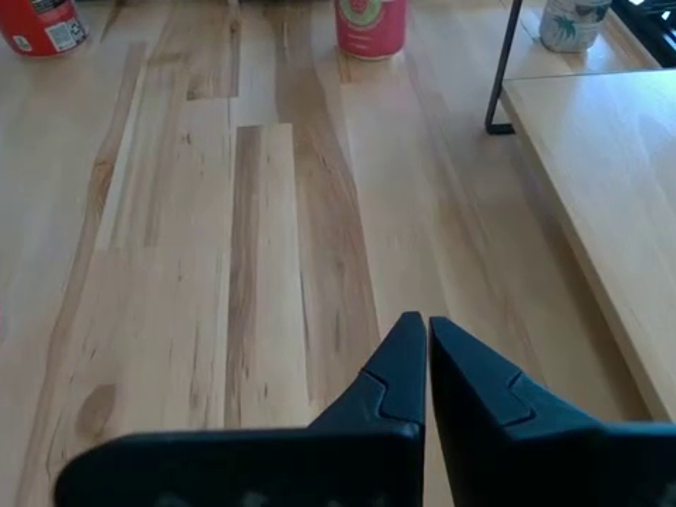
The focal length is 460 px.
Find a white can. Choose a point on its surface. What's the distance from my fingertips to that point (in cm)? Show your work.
Where the fingertips would meet: at (437, 332), depth ≈ 10.9 cm
White can: at (561, 41), depth ≈ 44.4 cm
Forward = object depth - fingertip depth = 44.4 - 10.9 = 33.5 cm
Right of the fingertips ≈ 15.4 cm
Down from the fingertips ≈ -22.7 cm
Total distance = √(forward² + right² + down²) = √(33.5² + 15.4² + (-22.7)²) = 43.3 cm
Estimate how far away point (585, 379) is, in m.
0.26
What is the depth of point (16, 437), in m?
0.23
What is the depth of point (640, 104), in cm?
33.9
